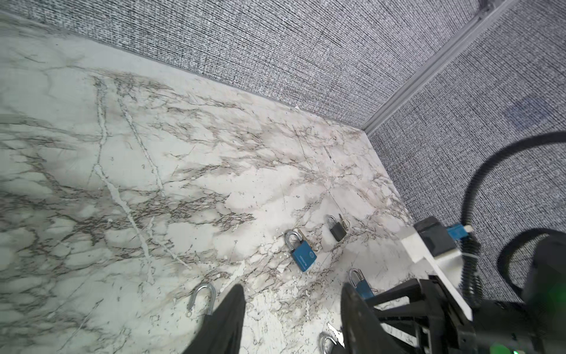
Q1. how far the point at (x=461, y=56) from the point at (x=307, y=108)
a: 787 mm
b: 494 mm
A1. b: 494 mm

Q2. how far the point at (x=95, y=318) from the point at (x=398, y=308)
a: 1041 mm
b: 311 mm
c: 569 mm
A2. b: 311 mm

Q3. how far the point at (x=411, y=30) from the point at (x=226, y=288)
a: 339 mm
b: 738 mm
A3. b: 738 mm

Q4. How far from the camera would you say the point at (x=398, y=308) is?
a: 708 mm
b: 402 mm
c: 130 mm
d: 228 mm
A4. d: 228 mm

Q5. Which is farther out, the point at (x=411, y=30) or the point at (x=95, y=318)?
a: the point at (x=95, y=318)
b: the point at (x=411, y=30)
A5. b: the point at (x=411, y=30)

Q6. Which one is farther, camera-wise: the point at (x=307, y=108) or the point at (x=193, y=266)?
a: the point at (x=307, y=108)
b: the point at (x=193, y=266)
A6. a: the point at (x=307, y=108)

Q7. What's the camera's distance to the point at (x=226, y=288)?
a: 258 mm
b: 510 mm
A7. a: 258 mm

